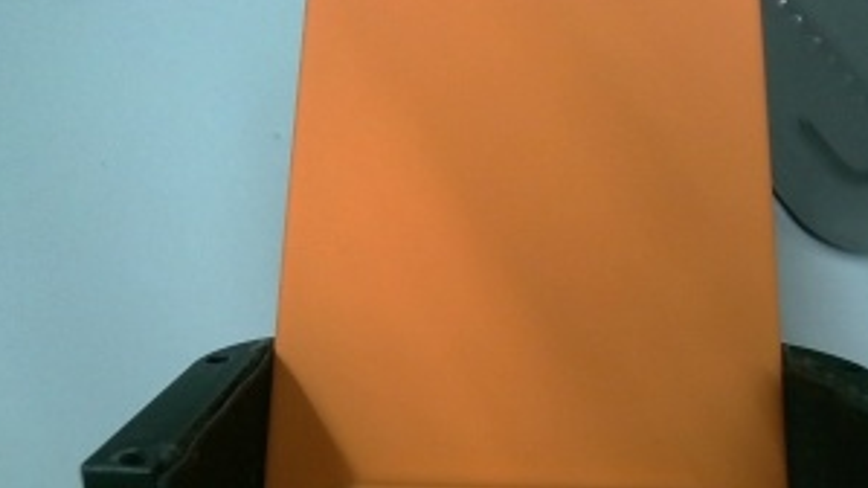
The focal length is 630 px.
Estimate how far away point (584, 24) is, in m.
0.09
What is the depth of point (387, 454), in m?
0.08
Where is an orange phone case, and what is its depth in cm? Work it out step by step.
Position in the image: (529, 408)
Edge pixels: (280, 328), (776, 328)
Size in the image = 776 − 280 = 496 px
Actual size ≈ 6.5 cm
Distance from the camera = focal length × actual size / size in the image = 630 × 6.5 / 496 = 8.3 cm
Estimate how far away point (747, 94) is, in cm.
8.8
